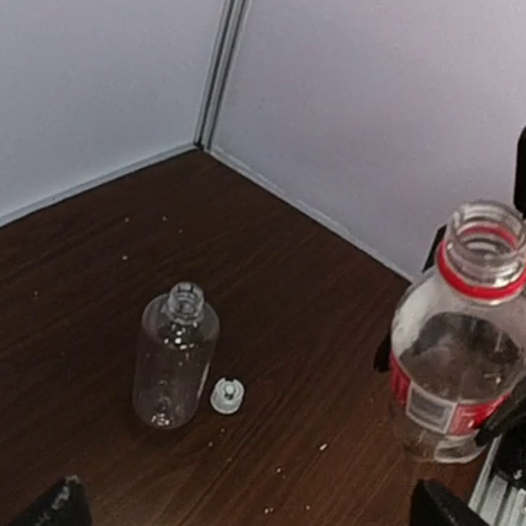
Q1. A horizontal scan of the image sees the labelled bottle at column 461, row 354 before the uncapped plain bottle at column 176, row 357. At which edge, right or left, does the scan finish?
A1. left

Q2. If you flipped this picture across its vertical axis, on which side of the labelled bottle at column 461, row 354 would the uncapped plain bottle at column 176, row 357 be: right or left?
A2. right

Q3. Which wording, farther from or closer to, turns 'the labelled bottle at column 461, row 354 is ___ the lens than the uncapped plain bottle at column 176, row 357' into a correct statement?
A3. closer to

